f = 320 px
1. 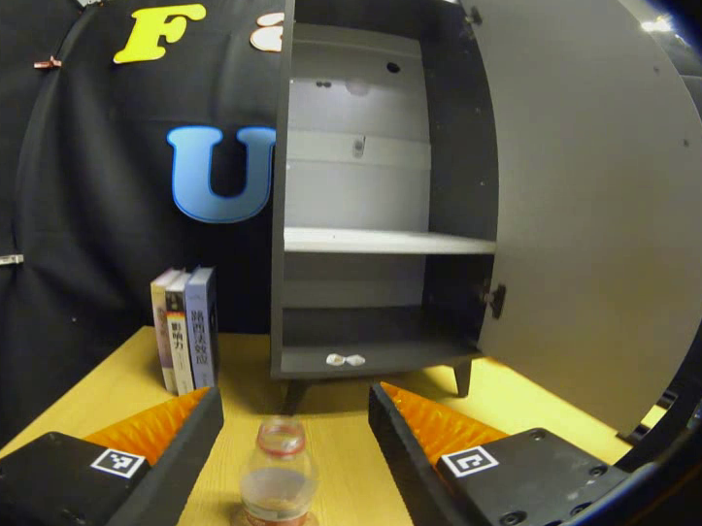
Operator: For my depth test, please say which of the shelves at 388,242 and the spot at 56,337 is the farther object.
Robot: spot at 56,337
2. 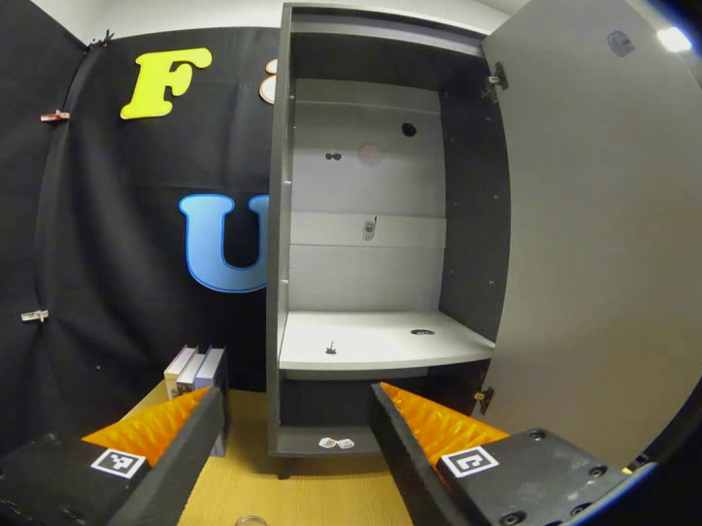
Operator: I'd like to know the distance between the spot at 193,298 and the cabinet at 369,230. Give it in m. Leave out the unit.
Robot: 0.519
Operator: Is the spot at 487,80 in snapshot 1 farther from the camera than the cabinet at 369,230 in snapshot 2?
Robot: No
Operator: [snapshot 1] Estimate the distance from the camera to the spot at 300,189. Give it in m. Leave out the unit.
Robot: 0.657
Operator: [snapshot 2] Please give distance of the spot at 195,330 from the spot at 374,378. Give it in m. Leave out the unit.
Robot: 0.513
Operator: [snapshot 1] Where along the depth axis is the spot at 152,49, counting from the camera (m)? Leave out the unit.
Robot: 0.580
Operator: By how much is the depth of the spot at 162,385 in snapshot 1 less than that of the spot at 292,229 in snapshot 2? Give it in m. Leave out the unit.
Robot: 0.169
